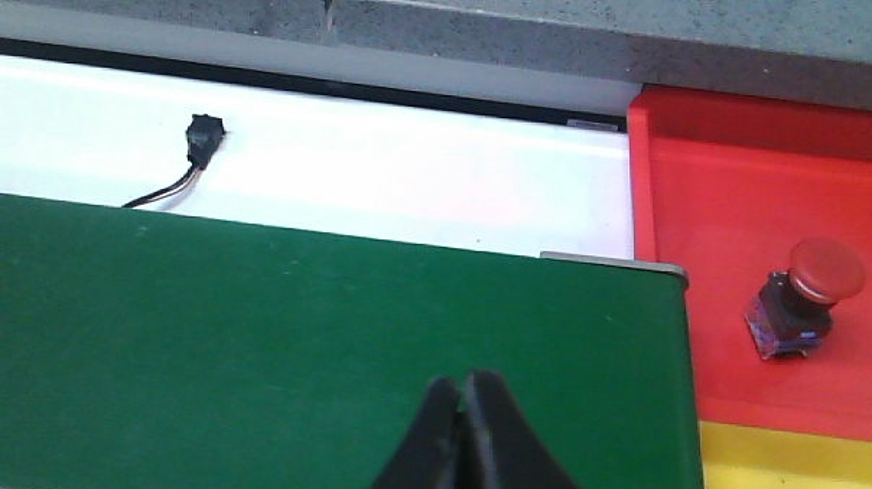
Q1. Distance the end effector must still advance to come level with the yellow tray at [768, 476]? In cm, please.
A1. 21.6 centimeters forward.

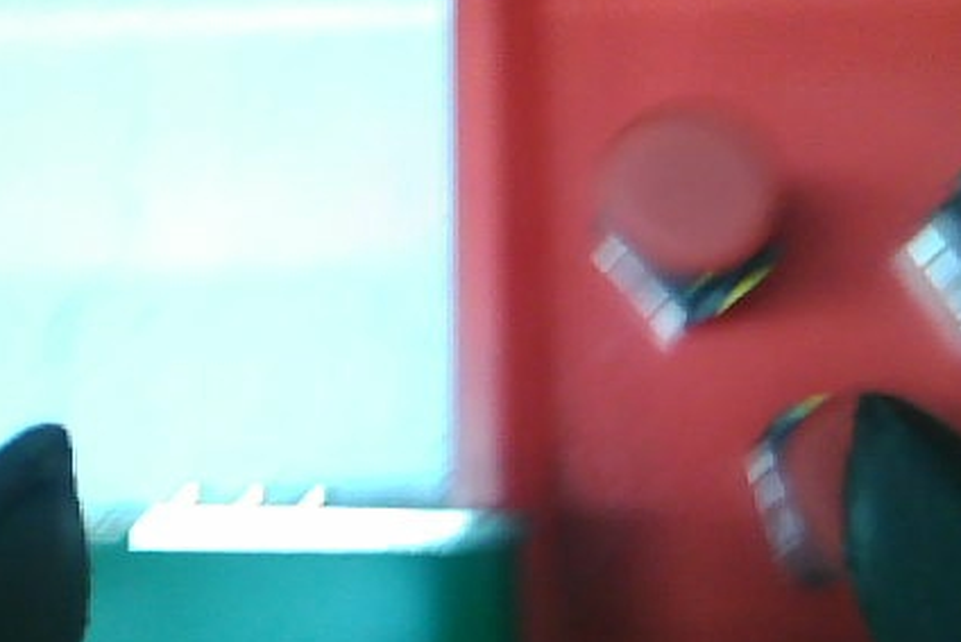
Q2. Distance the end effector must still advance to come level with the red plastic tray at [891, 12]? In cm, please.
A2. 21.1 centimeters forward.

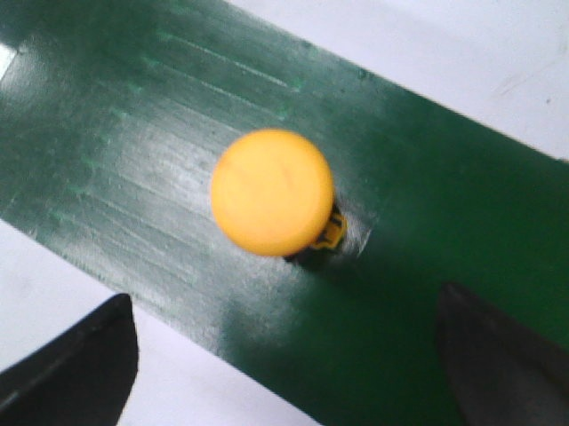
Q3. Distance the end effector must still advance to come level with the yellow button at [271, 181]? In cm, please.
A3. 2.8 centimeters forward.

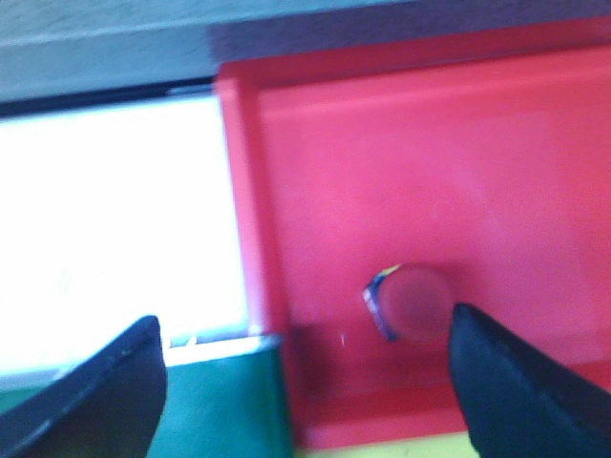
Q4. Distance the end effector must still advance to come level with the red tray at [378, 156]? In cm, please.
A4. 21.7 centimeters forward.

